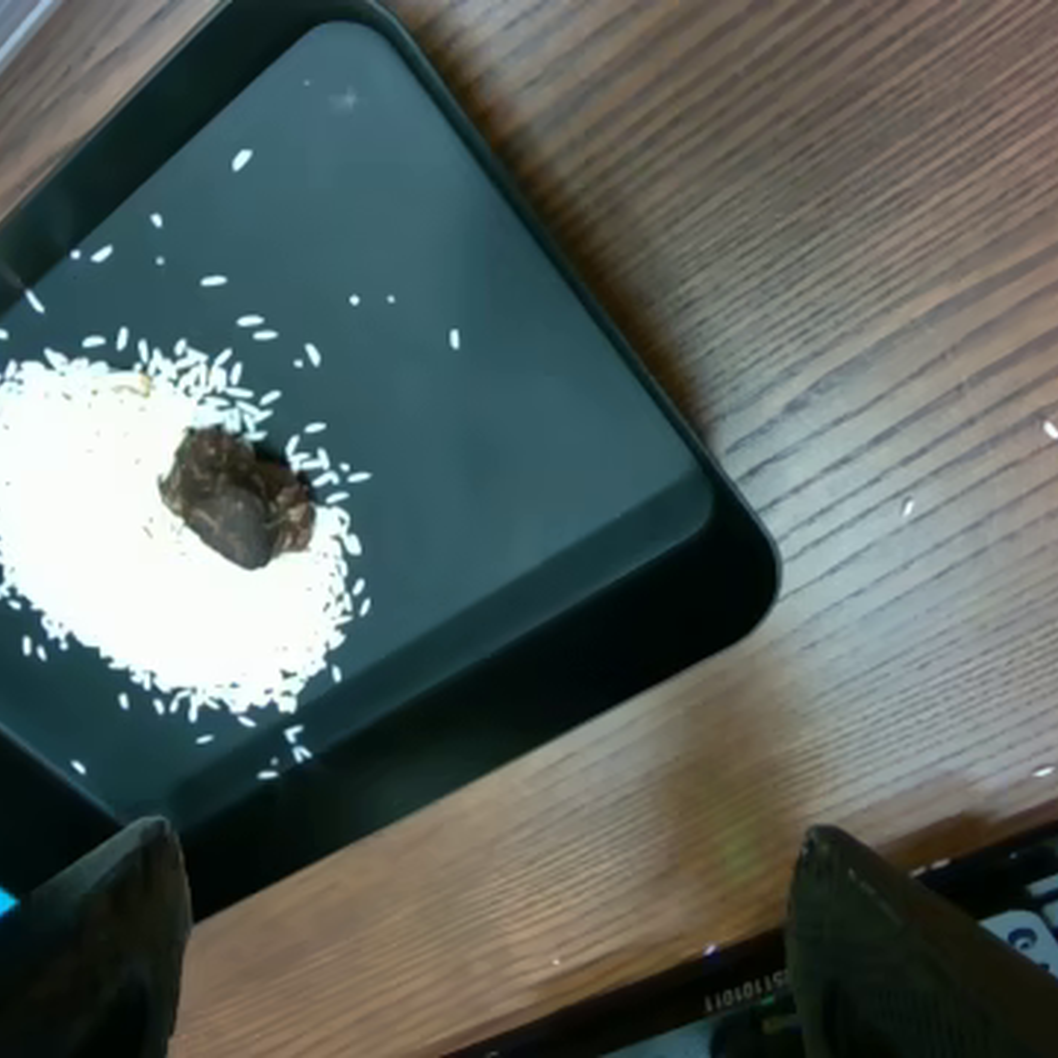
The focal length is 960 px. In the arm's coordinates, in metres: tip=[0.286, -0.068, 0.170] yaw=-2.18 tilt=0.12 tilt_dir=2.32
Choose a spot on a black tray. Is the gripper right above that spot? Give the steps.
Black tray: at (586, 571)
Where the gripper would land: (504, 304)
Error right in the image: about 0.026 m
Error up in the image: about -0.082 m
Image right, in the arm's axes = (cos(yaw), sin(yaw)) = (cos(-2.18), sin(-2.18)) = (-0.572, -0.820)
Image up, in the arm's axes = (-sin(yaw), cos(yaw)) = (0.820, -0.572)
Move = error right * image right + error up * image up = 0.026 * (-0.572, -0.820) + (-0.082) * (0.820, -0.572) = (-0.082, 0.026) m
Target = tip + move = (0.286, -0.068) + (-0.082, 0.026) = (0.204, -0.042) m
Distance to move = sqrt((-0.082)^2 + 0.026^2) = 0.086 m
Lined up (within 0.02 m)? 0.086 >= 0.02, so no
